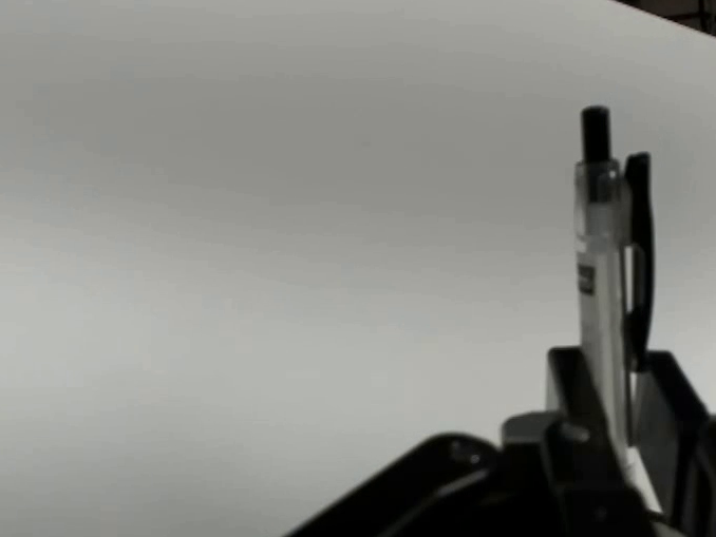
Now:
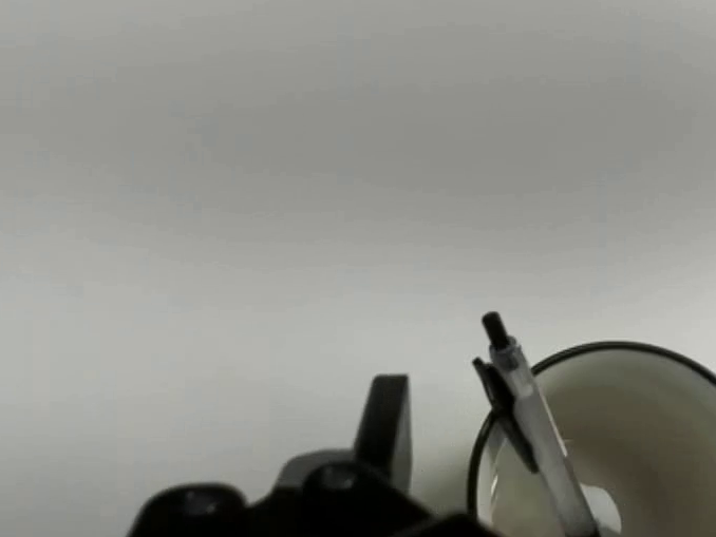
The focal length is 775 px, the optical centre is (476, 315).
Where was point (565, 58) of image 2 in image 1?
[546, 171]
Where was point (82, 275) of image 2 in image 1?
[39, 412]
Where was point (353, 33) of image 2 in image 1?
[329, 150]
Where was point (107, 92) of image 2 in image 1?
[74, 216]
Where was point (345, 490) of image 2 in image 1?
on the gripper
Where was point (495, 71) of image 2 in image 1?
[474, 186]
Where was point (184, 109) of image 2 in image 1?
[153, 232]
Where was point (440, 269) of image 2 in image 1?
[417, 397]
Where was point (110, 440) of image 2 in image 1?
out of view
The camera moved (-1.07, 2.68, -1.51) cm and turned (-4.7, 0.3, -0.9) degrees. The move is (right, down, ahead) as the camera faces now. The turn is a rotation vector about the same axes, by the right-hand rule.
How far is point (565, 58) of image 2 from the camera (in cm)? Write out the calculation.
Same point in image 1: (546, 171)
Lens distortion: small
Corrected for the turn = (546, 171) rotated by (4.7, -0.3, 0.9) degrees = (546, 105)
Parallax in y = 105 - 58 = 47 px
Pixels from centre = 105 - 315 = -210 px
Depth = (focal length · move down - pixels from centre · move ahead) / parallax = (775 · 2.68 - (-210) · (-1.51)) / 47 = (2077 - 317.1) / 47 = 1759.9 / 47 = 37.4 cm
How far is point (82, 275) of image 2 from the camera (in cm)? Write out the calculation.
Same point in image 1: (39, 412)
Lens distortion: small
Corrected for the turn = (39, 412) rotated by (4.7, -0.3, 0.9) degrees = (36, 341)
Parallax in y = 341 - 275 = 66 px
Pixels from centre = 341 - 315 = 26 px
Depth = (focal length · move down - pixels from centre · move ahead) / parallax = (775 · 2.68 - 26 · (-1.51)) / 66 = (2077 - (-39.26)) / 66 = 2116.26 / 66 = 32.1 cm
